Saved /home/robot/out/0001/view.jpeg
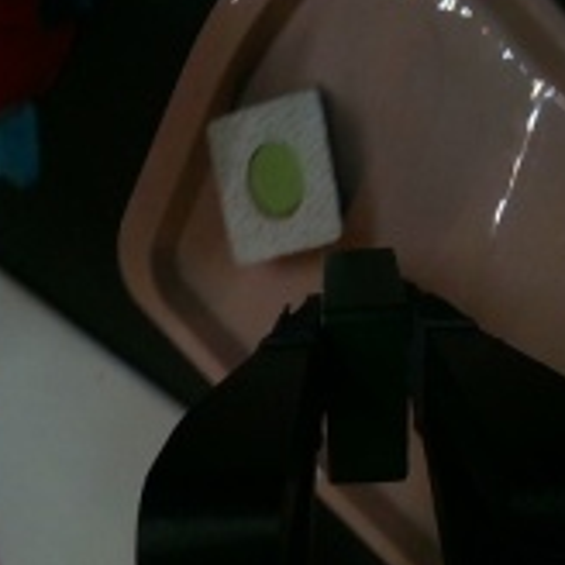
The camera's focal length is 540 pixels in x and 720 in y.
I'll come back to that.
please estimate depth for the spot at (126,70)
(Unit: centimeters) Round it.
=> about 19 cm
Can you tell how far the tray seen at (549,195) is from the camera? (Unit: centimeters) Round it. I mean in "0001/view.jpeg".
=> about 18 cm
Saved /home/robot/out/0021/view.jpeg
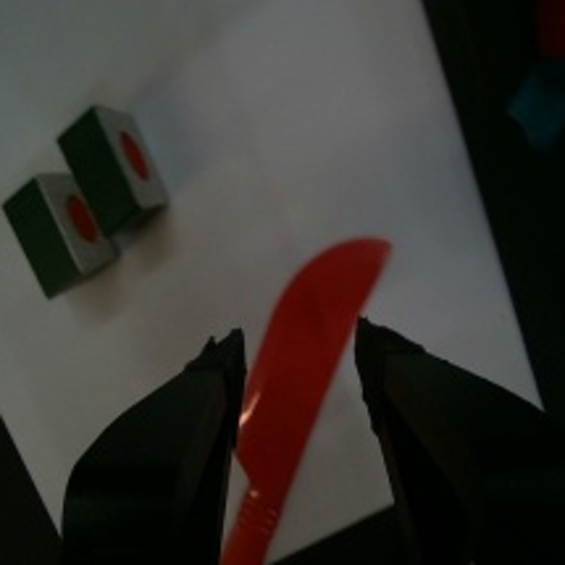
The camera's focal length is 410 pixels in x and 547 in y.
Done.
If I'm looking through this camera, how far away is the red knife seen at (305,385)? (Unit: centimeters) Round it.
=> about 20 cm
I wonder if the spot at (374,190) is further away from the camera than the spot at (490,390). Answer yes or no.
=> yes
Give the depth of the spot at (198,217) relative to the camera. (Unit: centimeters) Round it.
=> about 20 cm
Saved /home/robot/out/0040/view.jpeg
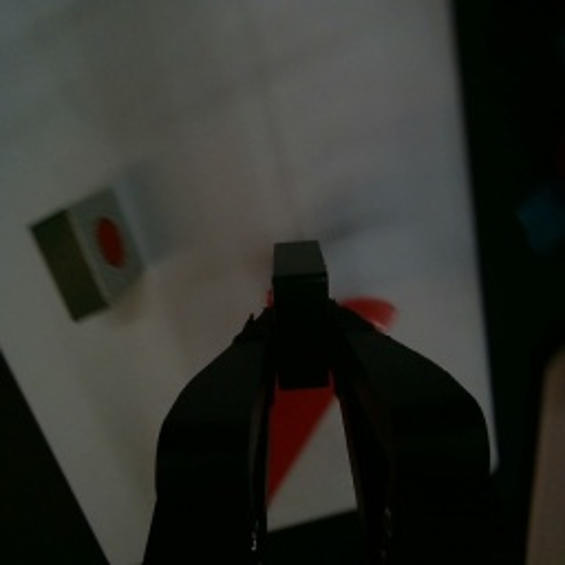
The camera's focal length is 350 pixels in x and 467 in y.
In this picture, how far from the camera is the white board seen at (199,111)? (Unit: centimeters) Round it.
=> about 16 cm
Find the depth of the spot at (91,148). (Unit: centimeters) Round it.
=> about 16 cm
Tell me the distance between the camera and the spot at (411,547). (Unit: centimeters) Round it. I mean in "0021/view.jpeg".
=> about 10 cm
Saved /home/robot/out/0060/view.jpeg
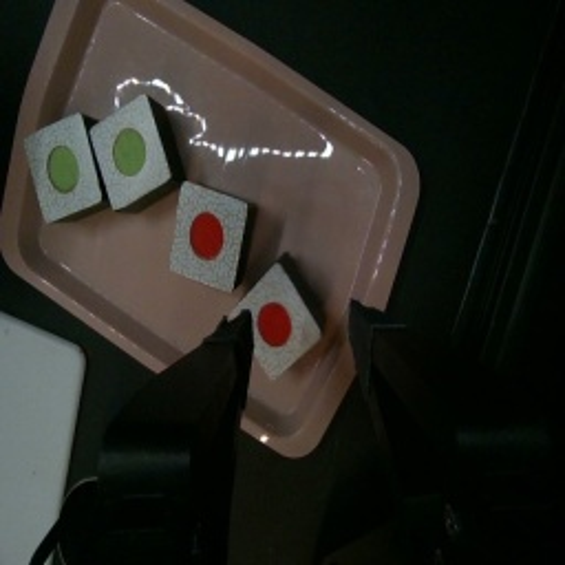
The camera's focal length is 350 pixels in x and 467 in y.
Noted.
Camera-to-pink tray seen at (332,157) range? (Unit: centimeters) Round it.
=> about 19 cm
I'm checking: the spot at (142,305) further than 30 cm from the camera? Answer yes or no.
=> no
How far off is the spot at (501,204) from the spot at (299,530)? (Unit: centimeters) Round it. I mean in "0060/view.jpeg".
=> about 19 cm
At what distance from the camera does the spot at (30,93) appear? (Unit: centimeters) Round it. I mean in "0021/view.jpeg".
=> about 19 cm
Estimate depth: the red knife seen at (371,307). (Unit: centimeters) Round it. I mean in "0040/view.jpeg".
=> about 18 cm
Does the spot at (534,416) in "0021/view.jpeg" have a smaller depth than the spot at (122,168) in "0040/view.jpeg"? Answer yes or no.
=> yes
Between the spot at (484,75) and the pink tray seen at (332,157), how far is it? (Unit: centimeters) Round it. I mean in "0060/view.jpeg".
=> about 9 cm
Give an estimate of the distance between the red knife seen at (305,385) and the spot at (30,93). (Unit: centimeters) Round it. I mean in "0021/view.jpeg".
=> about 17 cm
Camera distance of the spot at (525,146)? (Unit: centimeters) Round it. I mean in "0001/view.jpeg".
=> about 17 cm
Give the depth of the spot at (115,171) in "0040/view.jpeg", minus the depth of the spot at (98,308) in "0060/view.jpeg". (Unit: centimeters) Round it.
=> -4 cm
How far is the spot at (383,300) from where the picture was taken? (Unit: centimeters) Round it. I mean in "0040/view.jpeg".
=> about 18 cm
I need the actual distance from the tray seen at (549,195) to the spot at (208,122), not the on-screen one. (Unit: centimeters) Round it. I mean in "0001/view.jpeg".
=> about 12 cm
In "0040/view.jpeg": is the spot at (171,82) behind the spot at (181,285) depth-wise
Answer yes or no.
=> no
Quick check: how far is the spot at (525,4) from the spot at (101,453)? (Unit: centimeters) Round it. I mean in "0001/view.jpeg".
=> about 20 cm
